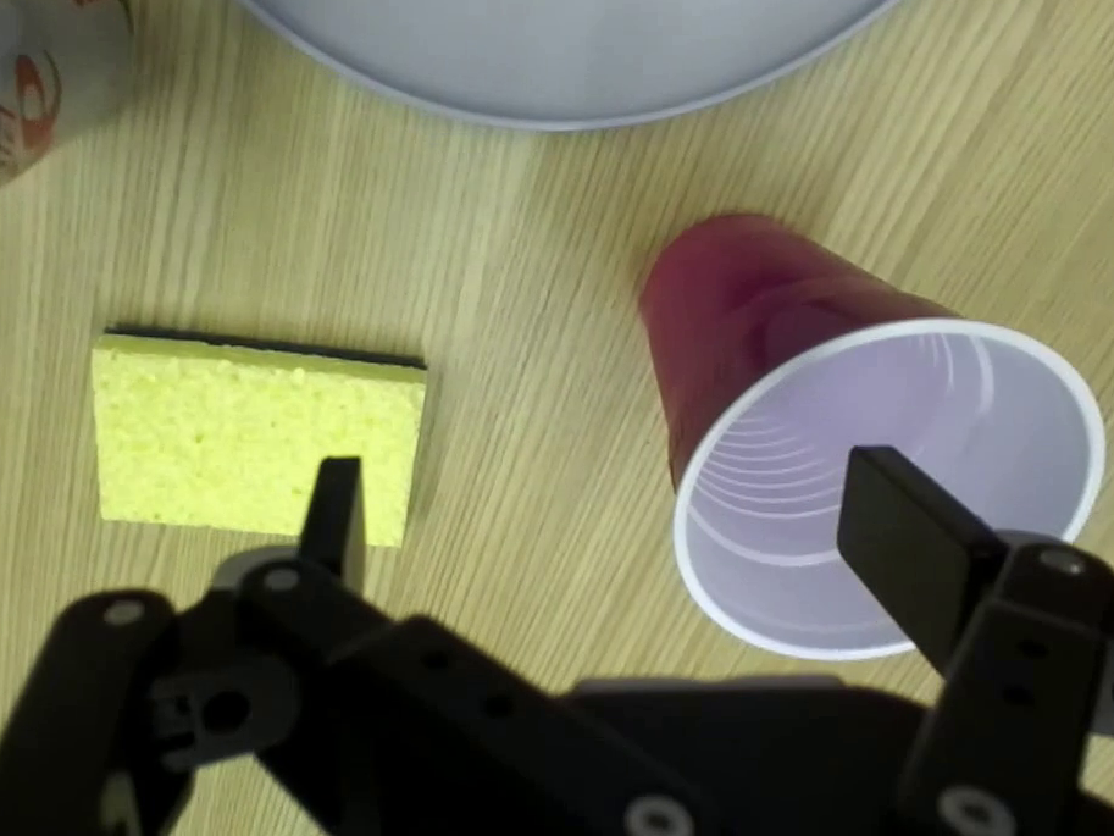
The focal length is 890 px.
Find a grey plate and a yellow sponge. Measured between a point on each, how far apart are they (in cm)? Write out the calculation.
Grey plate: at (555, 44), depth ≈ 25.7 cm
Yellow sponge: at (225, 416), depth ≈ 30.4 cm
Gap across the image ≈ 15.1 cm
Depth gap = 30.4 − 25.7 = 4.7 cm
Distance = √(gap across the image² + depth gap²) = √(15.1² + 4.7²) = 15.8 cm
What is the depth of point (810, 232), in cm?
29.0
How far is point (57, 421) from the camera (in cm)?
32.6
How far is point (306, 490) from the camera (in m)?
0.318
